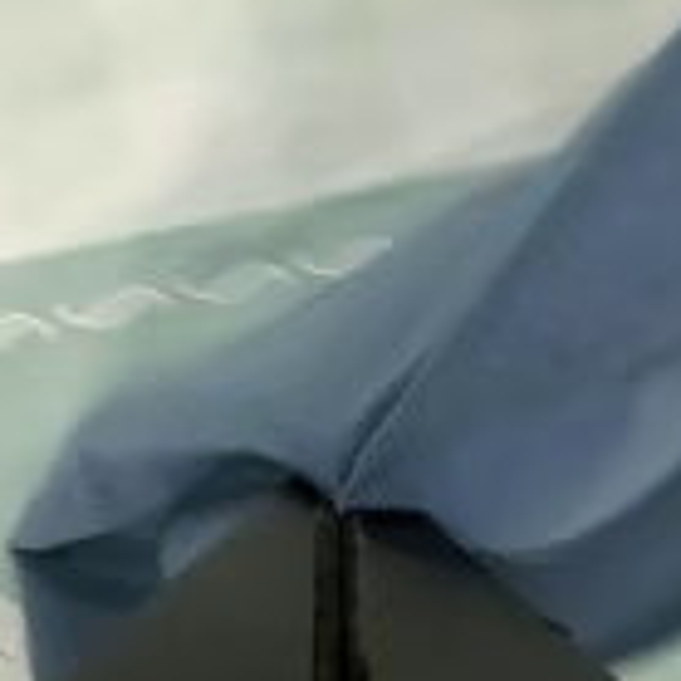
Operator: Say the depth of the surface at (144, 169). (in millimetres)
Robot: 327 millimetres
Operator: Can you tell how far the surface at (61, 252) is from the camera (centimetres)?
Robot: 32.5 centimetres
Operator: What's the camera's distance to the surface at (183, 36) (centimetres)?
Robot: 32.6 centimetres
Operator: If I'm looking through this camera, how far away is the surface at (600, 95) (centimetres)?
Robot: 34.5 centimetres
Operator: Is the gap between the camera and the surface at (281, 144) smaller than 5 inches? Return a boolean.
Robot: False
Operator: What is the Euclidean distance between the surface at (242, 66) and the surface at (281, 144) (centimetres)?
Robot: 2.4 centimetres
